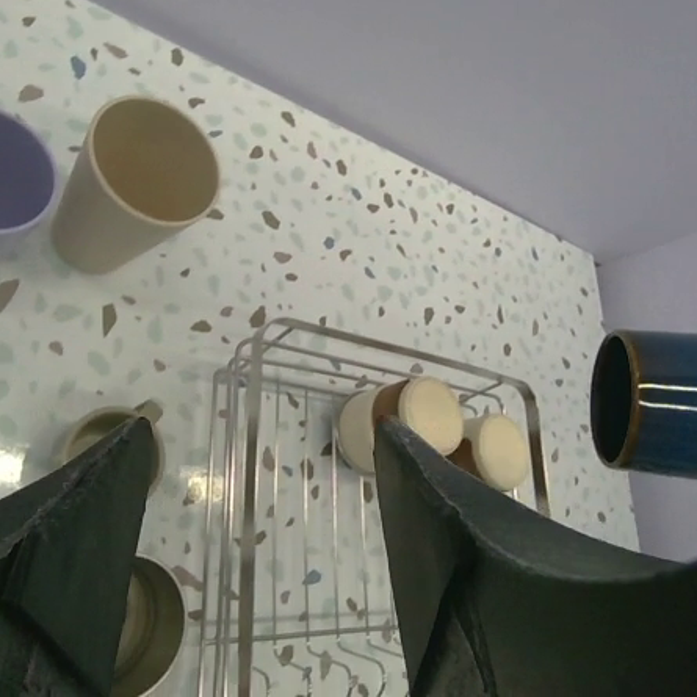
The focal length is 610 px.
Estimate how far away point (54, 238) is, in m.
0.44
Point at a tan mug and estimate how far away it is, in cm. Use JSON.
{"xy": [143, 180], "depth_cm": 43.1}
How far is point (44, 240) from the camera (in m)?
0.45
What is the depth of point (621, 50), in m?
0.58
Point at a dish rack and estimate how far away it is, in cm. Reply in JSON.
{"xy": [296, 619], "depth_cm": 48.6}
